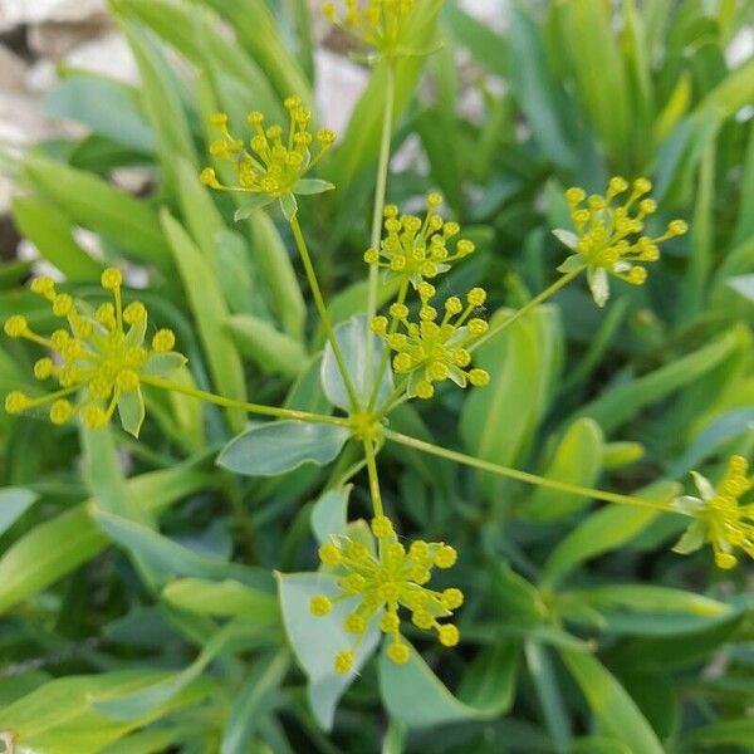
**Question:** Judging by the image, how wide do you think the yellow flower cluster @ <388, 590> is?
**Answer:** 1.7 centimeters

